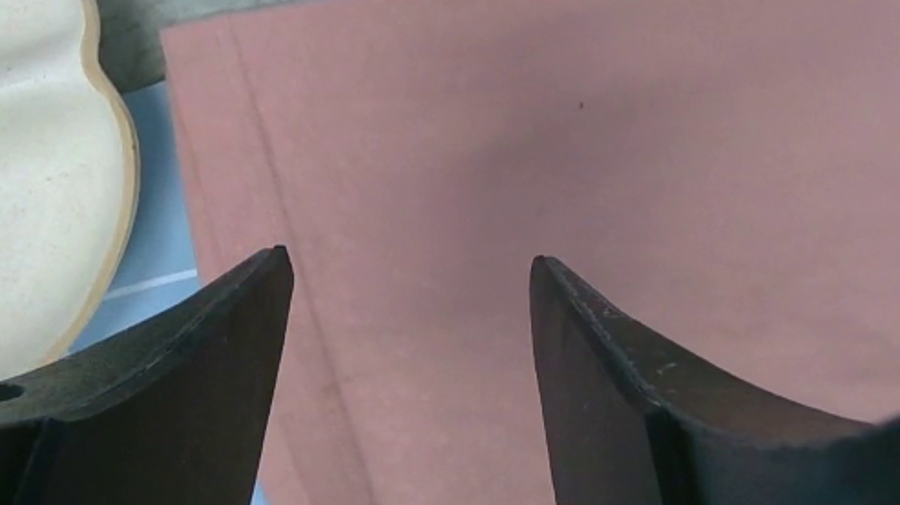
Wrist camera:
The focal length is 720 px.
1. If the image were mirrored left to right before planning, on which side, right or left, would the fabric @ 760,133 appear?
left
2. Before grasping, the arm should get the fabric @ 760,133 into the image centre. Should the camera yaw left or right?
right
